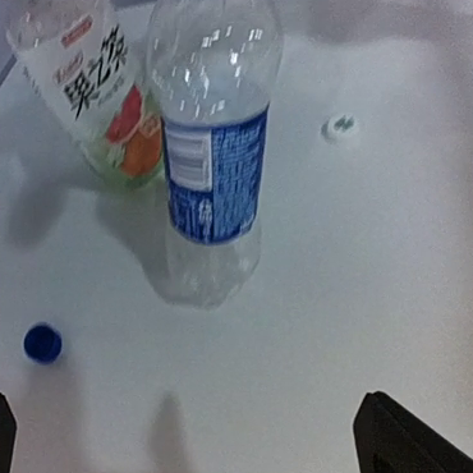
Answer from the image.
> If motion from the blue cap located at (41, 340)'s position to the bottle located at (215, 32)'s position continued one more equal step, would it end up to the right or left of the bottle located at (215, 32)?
right
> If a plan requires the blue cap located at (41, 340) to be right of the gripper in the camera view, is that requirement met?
no
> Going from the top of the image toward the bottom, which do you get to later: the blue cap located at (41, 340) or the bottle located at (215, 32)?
the blue cap
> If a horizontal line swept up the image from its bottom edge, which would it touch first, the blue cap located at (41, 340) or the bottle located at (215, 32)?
the blue cap
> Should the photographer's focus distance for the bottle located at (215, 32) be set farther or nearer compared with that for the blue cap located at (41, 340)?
nearer
